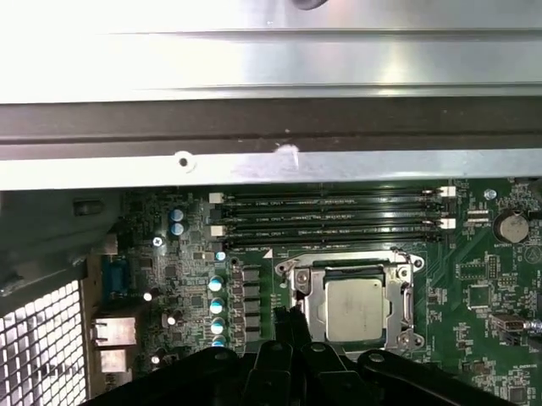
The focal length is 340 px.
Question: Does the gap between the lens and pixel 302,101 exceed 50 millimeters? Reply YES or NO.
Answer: YES

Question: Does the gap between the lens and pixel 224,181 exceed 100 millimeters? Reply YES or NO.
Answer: NO

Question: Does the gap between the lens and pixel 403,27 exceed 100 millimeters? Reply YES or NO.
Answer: YES

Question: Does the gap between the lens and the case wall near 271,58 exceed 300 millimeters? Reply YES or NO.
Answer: NO

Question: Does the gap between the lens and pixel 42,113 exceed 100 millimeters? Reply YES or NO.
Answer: NO

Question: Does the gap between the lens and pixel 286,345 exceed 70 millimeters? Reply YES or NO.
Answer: YES

